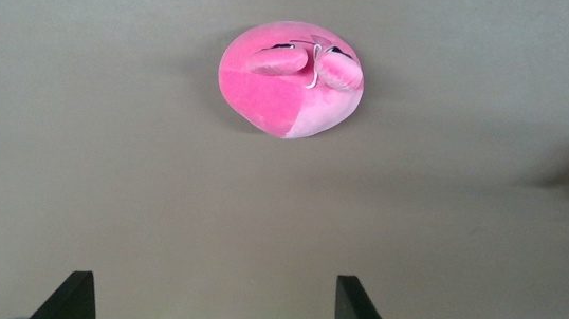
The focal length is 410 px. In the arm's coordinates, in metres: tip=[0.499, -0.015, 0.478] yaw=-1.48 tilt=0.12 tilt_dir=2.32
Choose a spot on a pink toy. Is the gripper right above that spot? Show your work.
Pink toy: pixel (291, 77)
Going straight down, the gripper lands at: (263, 137)
Offset right in the picture ≈ 0.037 m
Offset up in the picture ≈ 0.089 m
Picture right, in the arm's axes = (cos(yaw), sin(yaw)) = (cos(-1.48), sin(-1.48)) = (0.091, -0.996)
Picture up, in the arm's axes = (-sin(yaw), cos(yaw)) = (0.996, 0.091)
Move = offset right * picture right + offset up * picture up = 0.037 * (0.091, -0.996) + 0.089 * (0.996, 0.091) = (0.092, -0.029) m
Goal = tip + move = (0.499, -0.015) + (0.092, -0.029) = (0.591, -0.044) m
Distance to move = sqrt(0.092^2 + (-0.029)^2) = 0.096 m
Lined up (within 0.02 m)? 0.096 >= 0.02, so no
